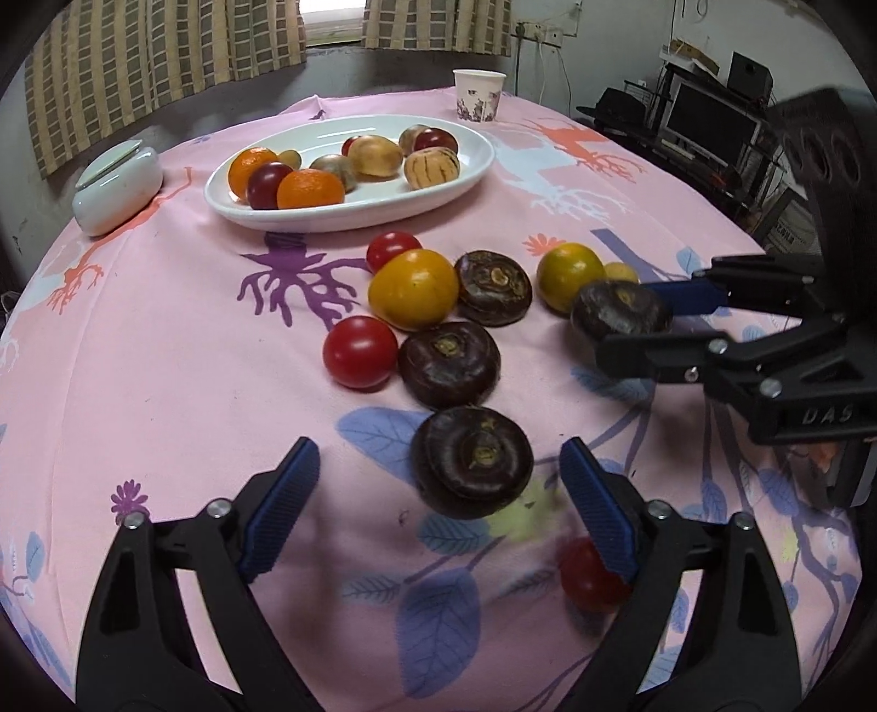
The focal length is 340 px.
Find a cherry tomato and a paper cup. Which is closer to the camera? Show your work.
Cherry tomato: at (360, 349), depth ≈ 13.0 cm
Paper cup: at (479, 90), depth ≈ 34.4 cm
Comparison: 13.0 < 34.4
Answer: cherry tomato
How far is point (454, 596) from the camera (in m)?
0.092
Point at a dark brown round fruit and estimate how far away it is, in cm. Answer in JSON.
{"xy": [470, 455], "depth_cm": 10.8}
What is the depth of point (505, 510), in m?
0.113
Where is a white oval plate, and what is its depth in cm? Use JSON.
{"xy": [388, 201], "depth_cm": 17.8}
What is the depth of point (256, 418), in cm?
13.0
